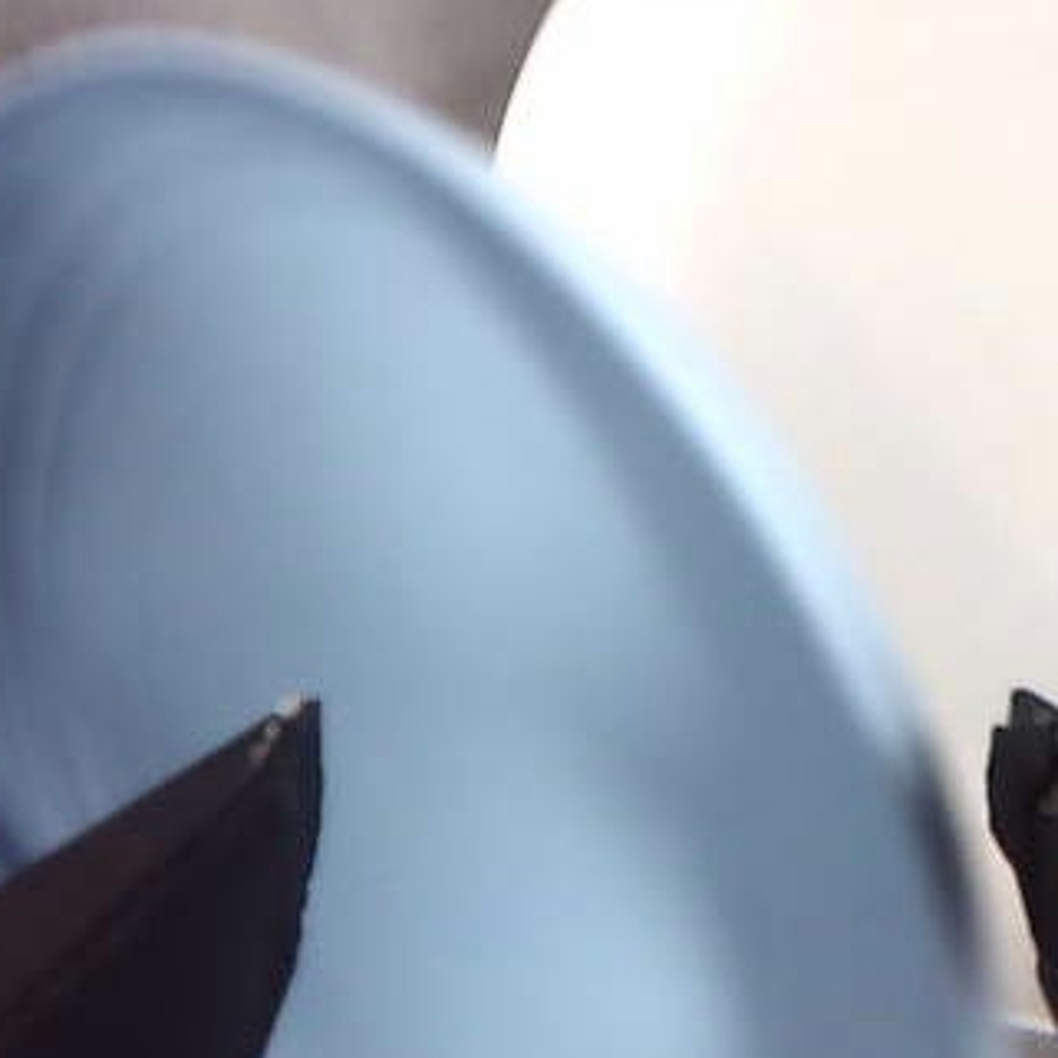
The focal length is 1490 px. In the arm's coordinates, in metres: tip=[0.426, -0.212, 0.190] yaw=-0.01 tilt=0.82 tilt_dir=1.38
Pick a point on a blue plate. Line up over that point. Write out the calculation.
Blue plate: pixel (347, 644)
Where the gripper would land: (566, 874)
Error right in the image ≈ -0.030 m
Error up in the image ≈ 0.031 m
Image right, in the arm's axes = (cos(yaw), sin(yaw)) = (cos(-0.01), sin(-0.01)) = (1.000, -0.010)
Image up, in the arm's axes = (-sin(yaw), cos(yaw)) = (0.010, 1.000)
Move = error right × image right + error up × image up = -0.030 × (1.000, -0.010) + 0.031 × (0.010, 1.000) = (-0.030, 0.031) m
Target = tip + move = (0.426, -0.212) + (-0.030, 0.031) = (0.396, -0.181) m
Length of the move = √((-0.030)² + 0.031²) = 0.043 m
Lined up already (within 0.02 m)? 0.043 ≥ 0.02, so no
